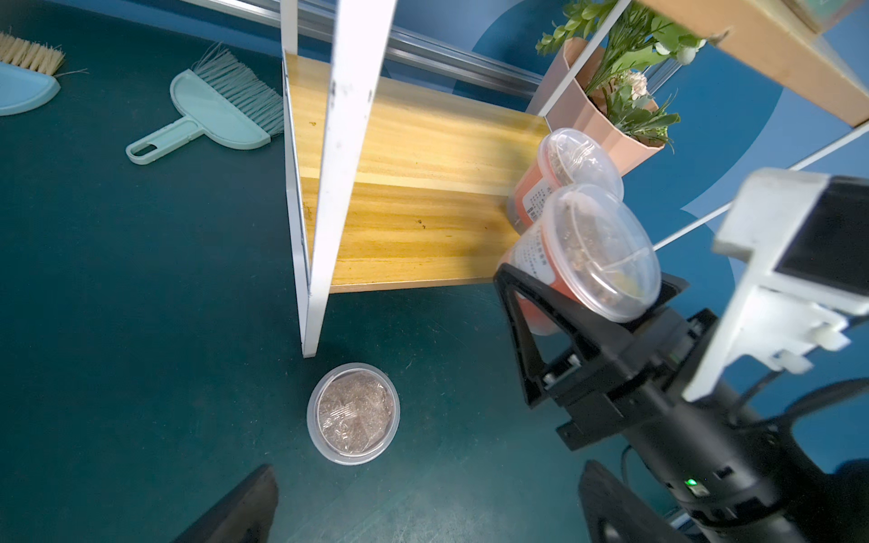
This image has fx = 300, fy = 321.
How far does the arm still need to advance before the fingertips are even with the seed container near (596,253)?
That'd be 9.0 cm.
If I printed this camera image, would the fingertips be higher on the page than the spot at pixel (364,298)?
No.
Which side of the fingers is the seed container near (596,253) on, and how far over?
8.9 cm to the right to line up with the seed container near (596,253).
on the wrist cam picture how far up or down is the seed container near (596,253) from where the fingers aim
Moving 3.2 cm up aligns it.
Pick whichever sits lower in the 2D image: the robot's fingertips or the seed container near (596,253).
In the 2D image, the robot's fingertips appear lower than the seed container near (596,253).
